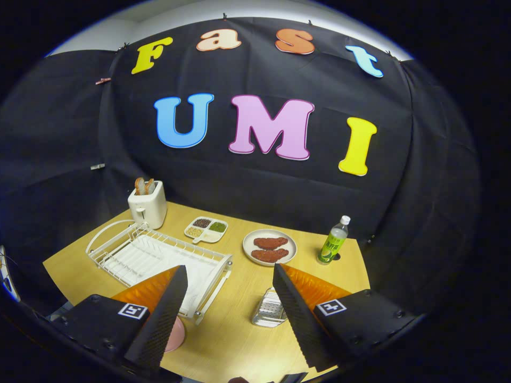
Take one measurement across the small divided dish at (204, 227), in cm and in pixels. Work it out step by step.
True size ≈ 17.1 cm
Edge pixels: (184, 230), (226, 228)
Size in pixels = √((226 − 184)² + (230 − 228)²) = 42 px
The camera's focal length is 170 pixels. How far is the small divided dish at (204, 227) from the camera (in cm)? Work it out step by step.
Distance from the camera = focal length × true size / size in pixels = 170 × 17.1 / 42 = 69.2 cm
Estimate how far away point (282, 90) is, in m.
0.578
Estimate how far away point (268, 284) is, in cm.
45.0
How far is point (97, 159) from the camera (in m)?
0.824
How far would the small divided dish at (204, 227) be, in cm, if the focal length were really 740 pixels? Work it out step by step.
Distance from the camera = focal length × true size / size in pixels = 740 × 17.1 / 42 = 301.3 cm
